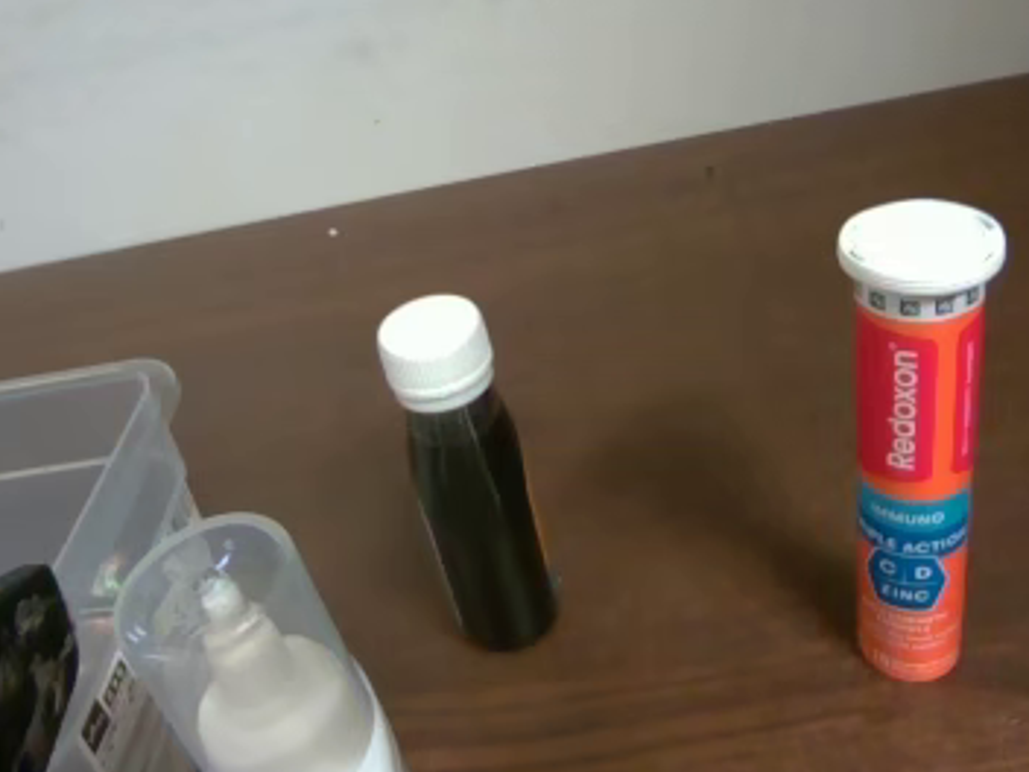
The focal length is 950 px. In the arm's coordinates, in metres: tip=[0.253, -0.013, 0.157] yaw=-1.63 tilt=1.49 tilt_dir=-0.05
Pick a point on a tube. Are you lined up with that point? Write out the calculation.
Tube: at (916, 451)
Where the gripper would land, going straight down: below the picture
Offset right in the picture ≈ 0.077 m
Offset up in the picture ≈ 0.107 m
Picture right, in the arm's axes = (cos(yaw), sin(yaw)) = (cos(-1.63), sin(-1.63)) = (-0.059, -0.998)
Picture up, in the arm's axes = (-sin(yaw), cos(yaw)) = (0.998, -0.059)
Move = offset right · picture right + offset up · picture up = 0.077 · (-0.059, -0.998) + 0.107 · (0.998, -0.059) = (0.102, -0.083) m
Goal = tip + move = (0.253, -0.013) + (0.102, -0.083) = (0.355, -0.096) m
Distance to move = √(0.102² + (-0.083)²) = 0.132 m
Lined up (within 0.02 m)? 0.132 ≥ 0.02, so no
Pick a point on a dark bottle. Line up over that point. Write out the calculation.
Dark bottle: at (466, 481)
Where the gripper would land, going straight down: below the picture
Offset right in the picture ≈ -0.036 m
Offset up in the picture ≈ 0.139 m
Picture right, in the arm's axes = (cos(yaw), sin(yaw)) = (cos(-1.63), sin(-1.63)) = (-0.059, -0.998)
Picture up, in the arm's axes = (-sin(yaw), cos(yaw)) = (0.998, -0.059)
Move = offset right · picture right + offset up · picture up = -0.036 · (-0.059, -0.998) + 0.139 · (0.998, -0.059) = (0.141, 0.028) m
Goal = tip + move = (0.253, -0.013) + (0.141, 0.028) = (0.394, 0.015) m
Distance to move = √(0.141² + 0.028²) = 0.144 m
Lined up before moving (within 0.02 m)? 0.144 ≥ 0.02, so no
